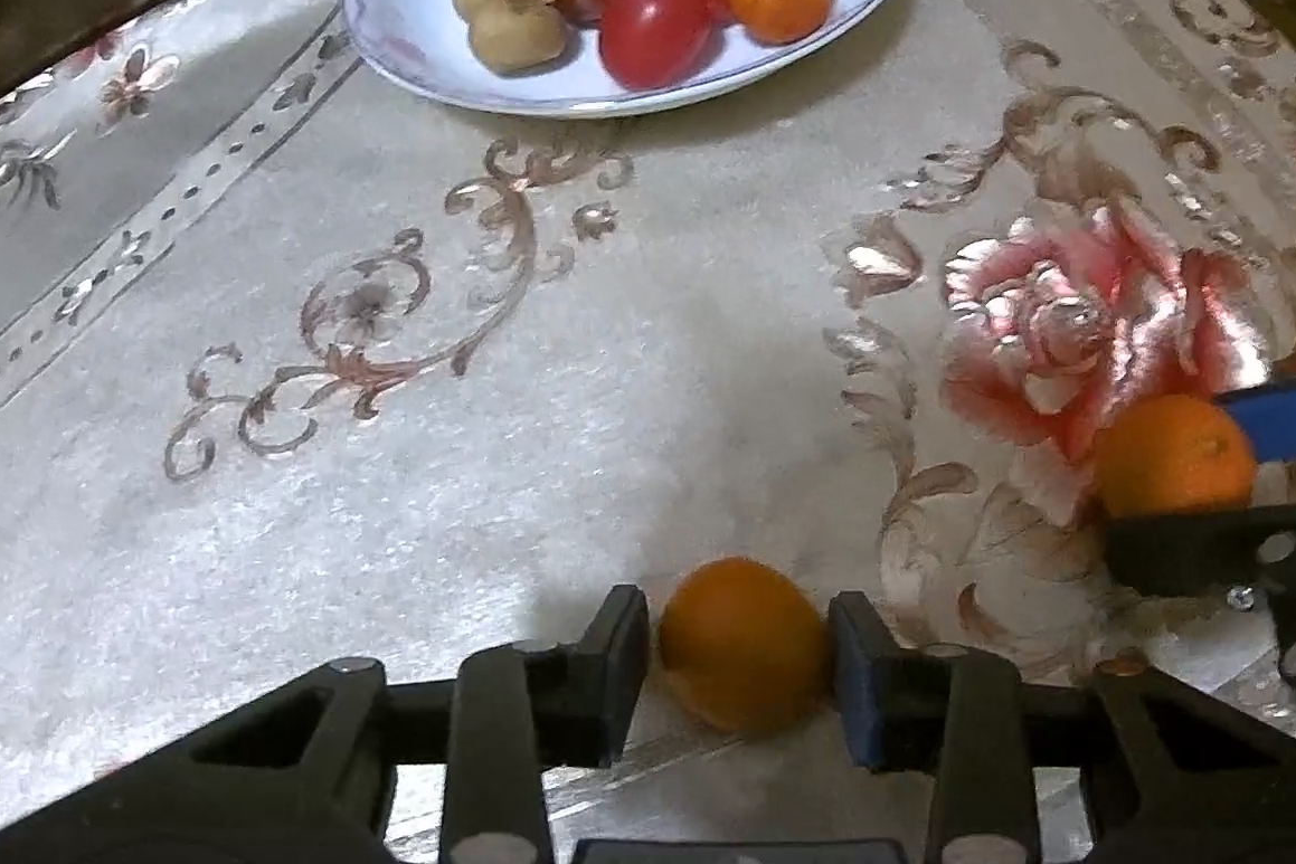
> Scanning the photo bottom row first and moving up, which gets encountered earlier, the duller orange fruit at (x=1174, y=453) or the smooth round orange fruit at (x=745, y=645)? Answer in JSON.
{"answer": "the smooth round orange fruit"}
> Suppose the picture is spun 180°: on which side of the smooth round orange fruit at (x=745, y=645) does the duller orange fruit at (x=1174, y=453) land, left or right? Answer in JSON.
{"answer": "left"}
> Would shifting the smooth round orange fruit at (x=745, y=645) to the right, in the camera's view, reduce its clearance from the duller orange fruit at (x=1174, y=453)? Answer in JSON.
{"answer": "yes"}
